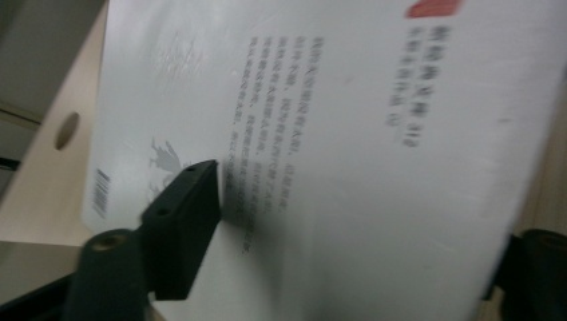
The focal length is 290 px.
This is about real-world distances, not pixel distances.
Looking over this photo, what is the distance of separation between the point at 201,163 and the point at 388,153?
5.6cm

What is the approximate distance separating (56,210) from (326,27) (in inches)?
13.26

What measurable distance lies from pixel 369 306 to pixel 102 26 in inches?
19.23

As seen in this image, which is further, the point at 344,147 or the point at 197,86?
the point at 197,86

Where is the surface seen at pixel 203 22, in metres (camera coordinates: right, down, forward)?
(-0.030, -0.053, 0.110)

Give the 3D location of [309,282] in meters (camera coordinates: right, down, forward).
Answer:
(0.007, 0.033, 0.079)

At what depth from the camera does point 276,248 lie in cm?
8.5

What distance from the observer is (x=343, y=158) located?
0.073m

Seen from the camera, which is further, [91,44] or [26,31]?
[26,31]

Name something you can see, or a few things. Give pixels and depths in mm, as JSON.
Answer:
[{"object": "printed cover", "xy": [334, 134], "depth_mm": 74}]

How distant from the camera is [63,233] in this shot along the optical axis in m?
0.271

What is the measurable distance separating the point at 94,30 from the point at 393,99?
490mm

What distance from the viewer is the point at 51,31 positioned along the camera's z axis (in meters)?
1.394

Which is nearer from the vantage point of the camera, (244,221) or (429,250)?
(429,250)

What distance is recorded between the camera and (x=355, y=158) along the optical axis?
7.1 centimetres

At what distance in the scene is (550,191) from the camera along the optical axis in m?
0.108

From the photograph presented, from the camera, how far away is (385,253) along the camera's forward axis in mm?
67

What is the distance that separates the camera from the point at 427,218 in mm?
62
